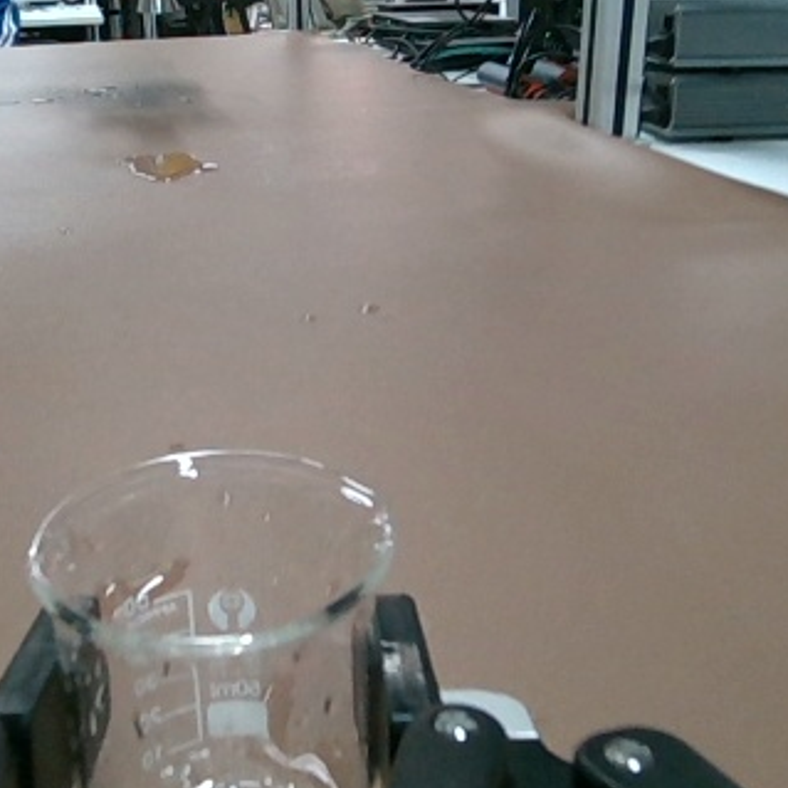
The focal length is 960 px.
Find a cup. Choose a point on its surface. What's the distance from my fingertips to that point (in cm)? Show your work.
Where the fingertips would meet: pixel (232, 638), depth ≈ 16.4 cm
Cup: pixel (203, 581), depth ≈ 15.8 cm
Ahead = object depth - fingertip depth = 15.8 - 16.4 = -0.6 cm
Right of the fingertips ≈ -0.4 cm
Down from the fingertips ≈ -1.2 cm
Distance = √(ahead² + right² + down²) = √((-0.6)² + (-0.4)² + (-1.2)²) = 1.4 cm
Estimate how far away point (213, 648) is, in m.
0.12
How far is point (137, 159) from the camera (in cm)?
80.3
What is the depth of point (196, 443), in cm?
34.4
